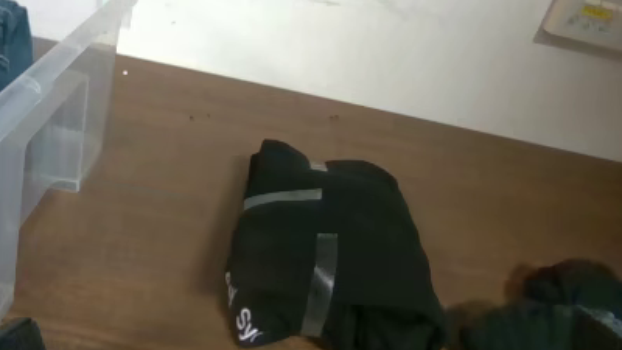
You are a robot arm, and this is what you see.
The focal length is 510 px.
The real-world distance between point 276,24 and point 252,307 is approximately 15.0 in.
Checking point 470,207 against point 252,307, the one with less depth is point 252,307.
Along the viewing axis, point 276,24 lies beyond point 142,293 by 10.7 in.
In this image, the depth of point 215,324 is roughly 11.8 in.
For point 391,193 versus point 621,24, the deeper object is point 621,24.
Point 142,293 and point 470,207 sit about 12.8 in from each other.
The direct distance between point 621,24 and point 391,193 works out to 16.1 in.
